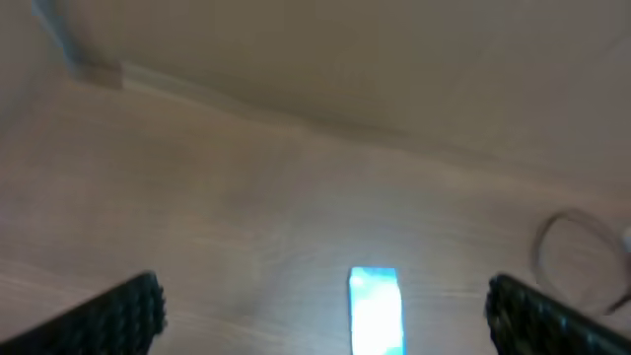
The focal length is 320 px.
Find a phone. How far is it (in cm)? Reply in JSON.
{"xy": [376, 312], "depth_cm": 47.5}
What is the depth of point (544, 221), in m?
0.602
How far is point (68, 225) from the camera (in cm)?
49.6
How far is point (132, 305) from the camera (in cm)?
7.7
